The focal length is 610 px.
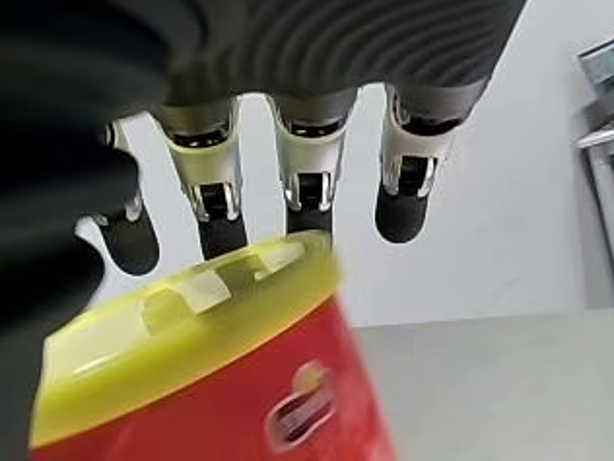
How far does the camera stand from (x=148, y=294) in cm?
10.9

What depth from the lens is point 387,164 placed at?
0.14 m

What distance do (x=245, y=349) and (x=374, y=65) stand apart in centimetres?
4.3

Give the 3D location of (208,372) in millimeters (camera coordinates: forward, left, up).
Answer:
(82, 13, -19)

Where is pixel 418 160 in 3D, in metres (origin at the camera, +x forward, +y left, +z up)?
(0.138, -0.024, 0.015)

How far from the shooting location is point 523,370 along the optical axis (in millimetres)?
469

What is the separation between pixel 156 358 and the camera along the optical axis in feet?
0.27

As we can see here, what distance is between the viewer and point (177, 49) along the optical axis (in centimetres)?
6.9

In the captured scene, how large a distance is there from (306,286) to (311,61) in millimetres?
31

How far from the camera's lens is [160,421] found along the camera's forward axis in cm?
8.1

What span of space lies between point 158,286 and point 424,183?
0.225ft

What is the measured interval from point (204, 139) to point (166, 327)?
0.07m

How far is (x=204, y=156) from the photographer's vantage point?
0.16 metres

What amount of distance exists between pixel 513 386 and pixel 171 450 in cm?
42.0

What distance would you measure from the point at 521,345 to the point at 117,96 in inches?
20.00

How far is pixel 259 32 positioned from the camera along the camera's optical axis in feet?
0.26

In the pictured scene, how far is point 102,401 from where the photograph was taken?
0.08m

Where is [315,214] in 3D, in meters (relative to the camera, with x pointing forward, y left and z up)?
(0.179, -0.002, 0.004)
